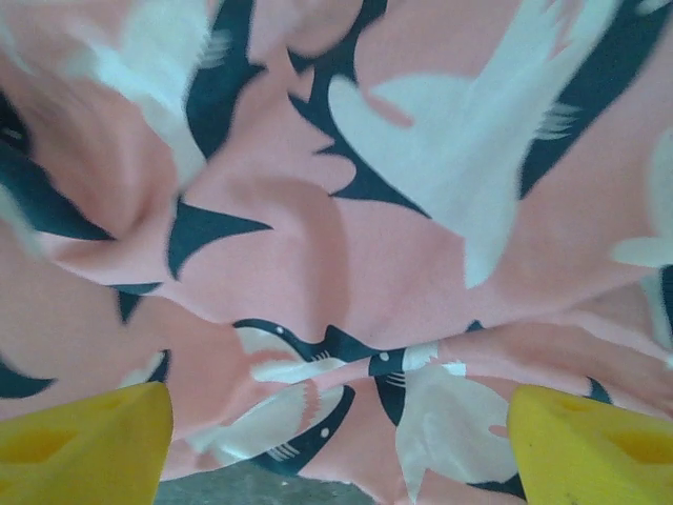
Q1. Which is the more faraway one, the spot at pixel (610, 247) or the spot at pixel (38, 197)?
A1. The spot at pixel (38, 197)

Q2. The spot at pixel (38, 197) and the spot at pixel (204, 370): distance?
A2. 9.9cm

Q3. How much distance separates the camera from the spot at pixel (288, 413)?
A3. 20.2cm

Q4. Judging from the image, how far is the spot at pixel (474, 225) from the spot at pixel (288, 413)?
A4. 13.3cm

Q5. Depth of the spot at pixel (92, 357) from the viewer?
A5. 19.3cm

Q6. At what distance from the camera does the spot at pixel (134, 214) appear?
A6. 17.2cm

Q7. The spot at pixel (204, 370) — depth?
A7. 18.6cm

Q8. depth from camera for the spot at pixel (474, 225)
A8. 13.0cm

